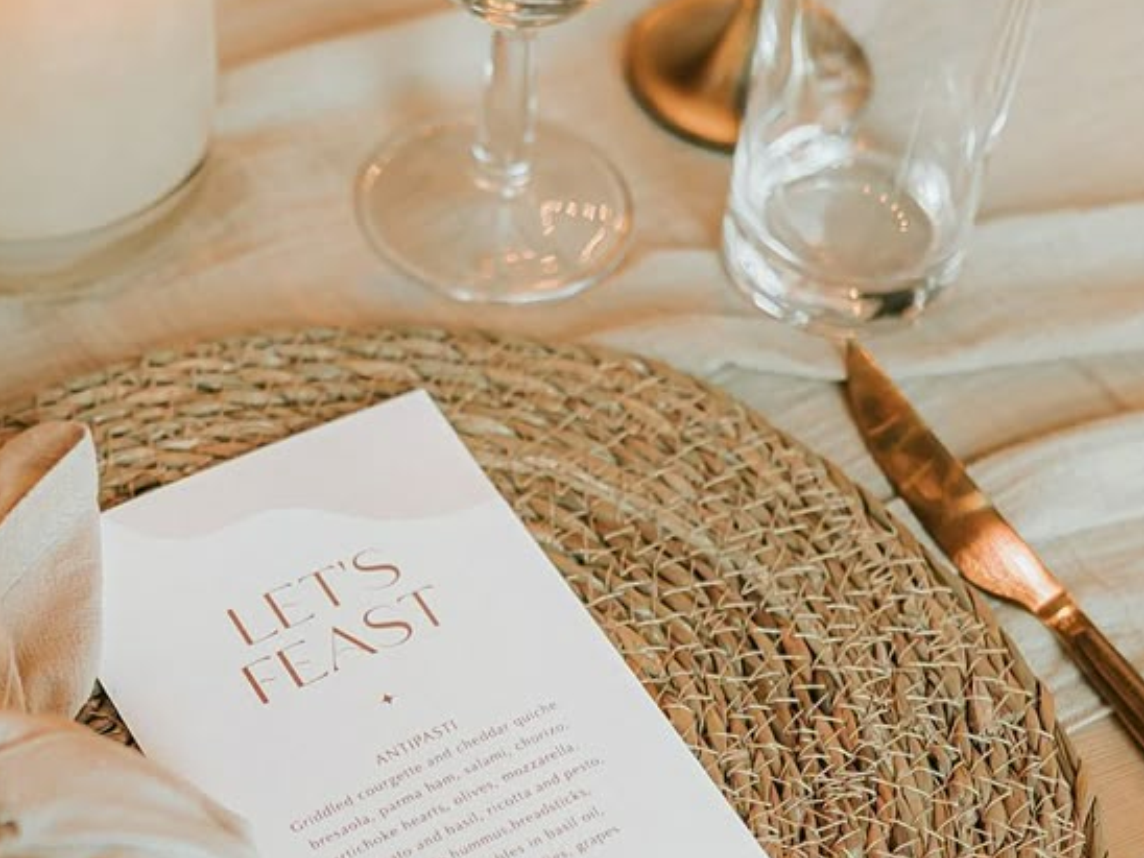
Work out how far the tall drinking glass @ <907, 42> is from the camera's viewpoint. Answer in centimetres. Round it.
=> It's roughly 82 centimetres from the lens.
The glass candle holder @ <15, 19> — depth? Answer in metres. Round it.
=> I'd estimate 0.74 metres.
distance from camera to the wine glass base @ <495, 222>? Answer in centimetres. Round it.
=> I'd say 83 centimetres.
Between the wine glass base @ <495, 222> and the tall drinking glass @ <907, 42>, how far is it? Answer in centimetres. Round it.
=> Roughly 11 centimetres in a straight line.
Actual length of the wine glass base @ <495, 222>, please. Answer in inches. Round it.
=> Probably 3 inches.
